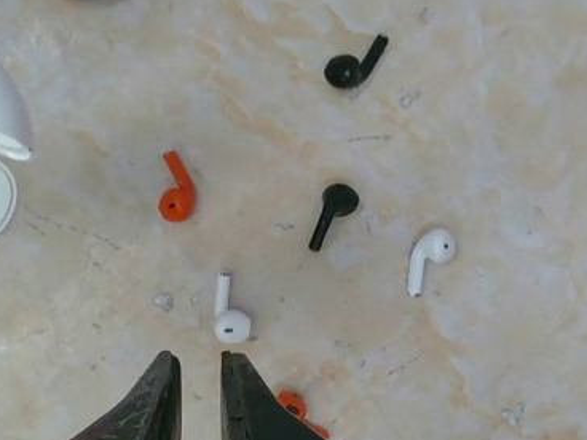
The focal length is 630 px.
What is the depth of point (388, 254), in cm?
28.9
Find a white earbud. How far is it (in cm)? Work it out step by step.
Pixel: (437, 247)
Edges: (409, 279), (450, 233)
Apparent span = √((450 − 409)² + (279 − 233)²) = 62 px
Physical span ≈ 2.8 cm
Depth = focal length × physical span / apparent span = 630 × 2.8 / 62 = 28.5 cm
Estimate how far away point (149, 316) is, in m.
0.293
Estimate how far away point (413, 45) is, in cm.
28.4
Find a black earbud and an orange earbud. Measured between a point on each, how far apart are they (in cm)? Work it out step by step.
Black earbud: pixel (342, 72), depth ≈ 27.7 cm
Orange earbud: pixel (179, 200), depth ≈ 28.0 cm
Gap across the image ≈ 9.2 cm
Depth gap = 28.0 − 27.7 = 0.3 cm
Total distance = √(gap across the image² + depth gap²) = √(9.2² + 0.3²) = 9.2 cm
